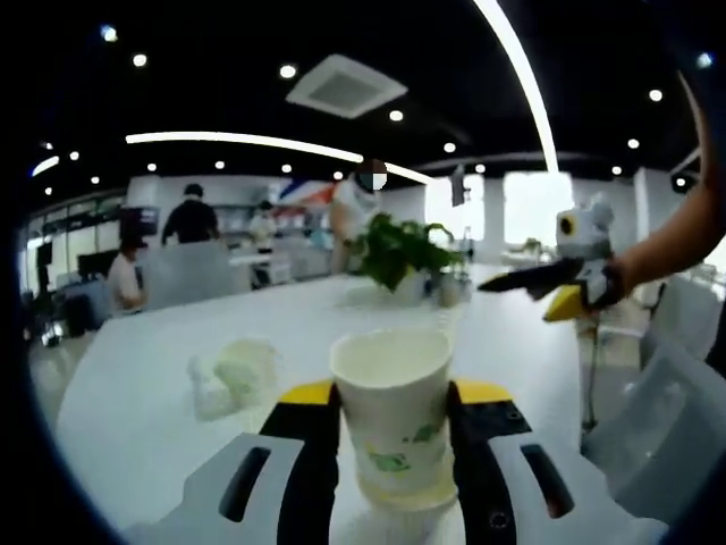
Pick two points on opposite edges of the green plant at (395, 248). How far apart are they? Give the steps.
True size: about 30.1 cm
Endpoints: (362, 263), (444, 227)
Apparent size = sqrt((444 - 362)^2 + (263 - 227)^2) = 90 px
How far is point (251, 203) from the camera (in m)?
4.41
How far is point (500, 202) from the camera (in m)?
5.04
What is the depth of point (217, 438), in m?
0.20
